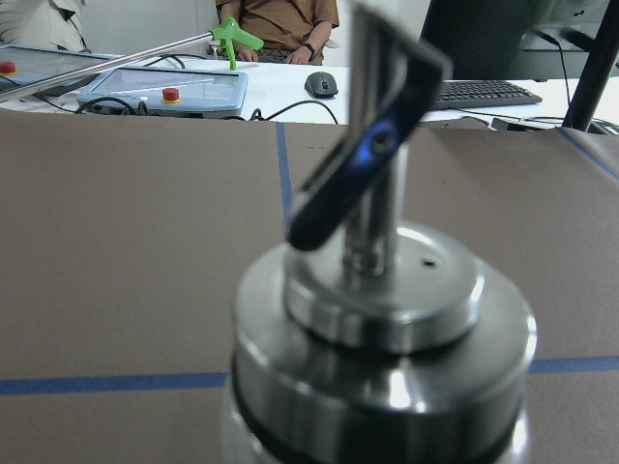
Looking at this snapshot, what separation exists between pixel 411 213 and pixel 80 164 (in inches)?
13.10

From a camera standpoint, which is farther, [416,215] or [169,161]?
[169,161]

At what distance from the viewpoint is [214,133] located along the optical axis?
0.54 metres

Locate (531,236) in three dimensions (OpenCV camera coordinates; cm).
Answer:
(20.4, 0.5, 41.4)

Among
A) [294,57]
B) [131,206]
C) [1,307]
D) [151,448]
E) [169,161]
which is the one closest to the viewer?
[151,448]

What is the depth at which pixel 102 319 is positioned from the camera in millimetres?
287

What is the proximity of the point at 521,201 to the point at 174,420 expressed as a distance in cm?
39.7

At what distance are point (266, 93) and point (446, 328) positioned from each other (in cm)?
93.5

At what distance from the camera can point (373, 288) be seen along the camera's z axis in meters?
0.13

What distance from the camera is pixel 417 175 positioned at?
0.50m

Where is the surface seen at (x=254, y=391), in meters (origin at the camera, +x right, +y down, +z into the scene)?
(-0.017, 0.048, 0.134)

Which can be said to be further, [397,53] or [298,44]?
[298,44]

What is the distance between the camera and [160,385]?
0.25 m

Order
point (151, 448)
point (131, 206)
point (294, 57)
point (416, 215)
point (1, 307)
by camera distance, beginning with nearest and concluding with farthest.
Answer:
point (151, 448) < point (1, 307) < point (131, 206) < point (416, 215) < point (294, 57)

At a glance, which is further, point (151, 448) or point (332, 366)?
point (151, 448)

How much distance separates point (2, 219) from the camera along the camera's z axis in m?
0.36

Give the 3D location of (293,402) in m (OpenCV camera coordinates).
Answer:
(-0.005, 0.048, 0.124)

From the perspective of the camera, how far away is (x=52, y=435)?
222 millimetres

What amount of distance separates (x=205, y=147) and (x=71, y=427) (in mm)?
342

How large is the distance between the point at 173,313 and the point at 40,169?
0.25 metres

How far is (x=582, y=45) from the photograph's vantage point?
0.73m

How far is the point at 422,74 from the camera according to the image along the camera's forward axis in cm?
11.3

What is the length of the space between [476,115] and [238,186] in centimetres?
73.2
